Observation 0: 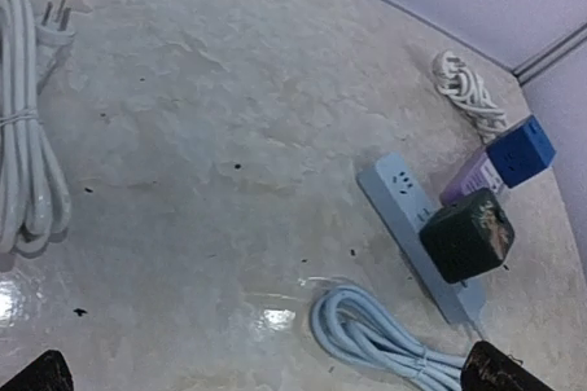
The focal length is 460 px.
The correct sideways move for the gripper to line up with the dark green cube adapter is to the right.
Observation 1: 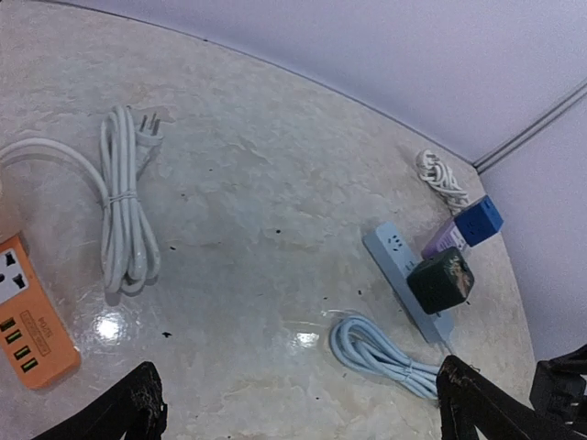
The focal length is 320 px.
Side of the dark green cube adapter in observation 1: right.
